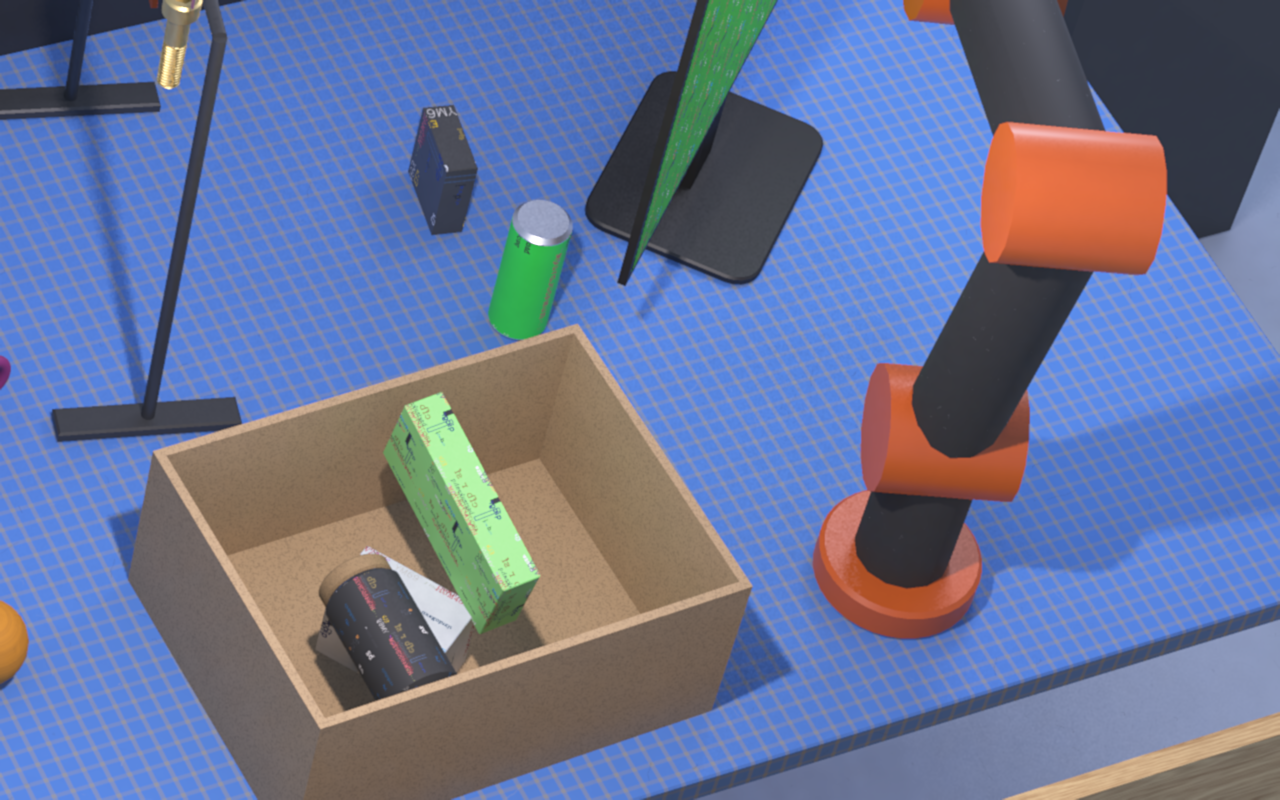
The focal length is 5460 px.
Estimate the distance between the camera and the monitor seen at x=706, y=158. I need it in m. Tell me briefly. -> About 4.97 metres from the camera.
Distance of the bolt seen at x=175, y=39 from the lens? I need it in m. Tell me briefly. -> Close to 4.42 metres.
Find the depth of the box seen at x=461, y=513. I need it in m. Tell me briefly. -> The depth is 4.44 metres.
